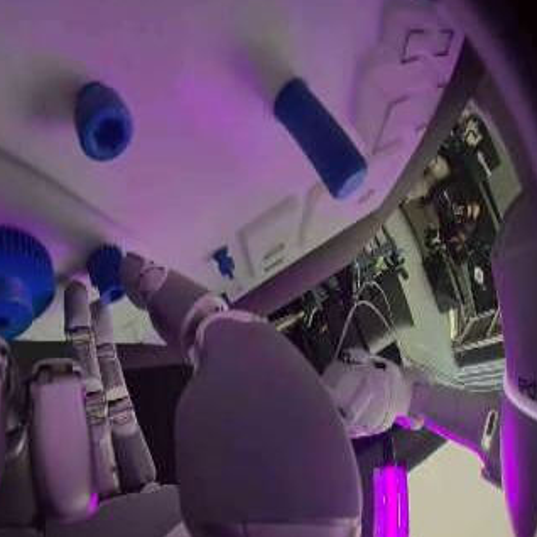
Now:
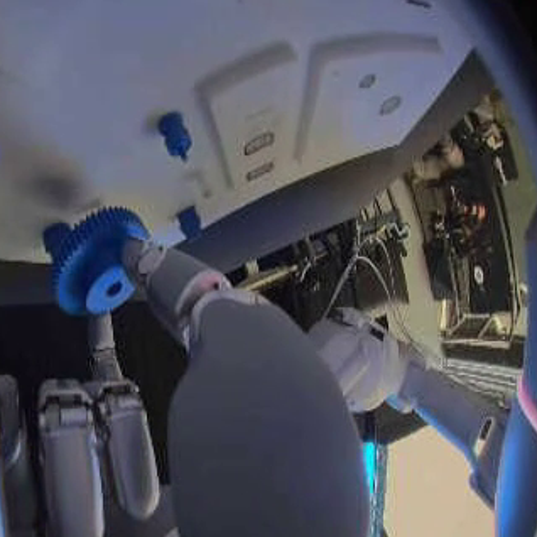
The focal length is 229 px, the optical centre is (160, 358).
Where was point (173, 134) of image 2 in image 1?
[223, 262]
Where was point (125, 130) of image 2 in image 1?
[195, 262]
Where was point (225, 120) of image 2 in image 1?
[253, 244]
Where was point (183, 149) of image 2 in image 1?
[230, 271]
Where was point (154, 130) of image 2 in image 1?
[210, 259]
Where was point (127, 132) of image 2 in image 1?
[195, 262]
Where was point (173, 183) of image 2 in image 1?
[214, 283]
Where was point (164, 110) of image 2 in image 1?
[216, 246]
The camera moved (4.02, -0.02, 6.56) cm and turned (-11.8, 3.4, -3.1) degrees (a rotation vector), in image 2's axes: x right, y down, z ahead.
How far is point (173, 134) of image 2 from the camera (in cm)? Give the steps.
Same point in image 1: (223, 262)
Lens distortion: too large to triangulate
Estimated depth ≈ 10.0 cm
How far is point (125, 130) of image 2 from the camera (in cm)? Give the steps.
Same point in image 1: (195, 262)
Lens distortion: too large to triangulate
Estimated depth ≈ 9.6 cm
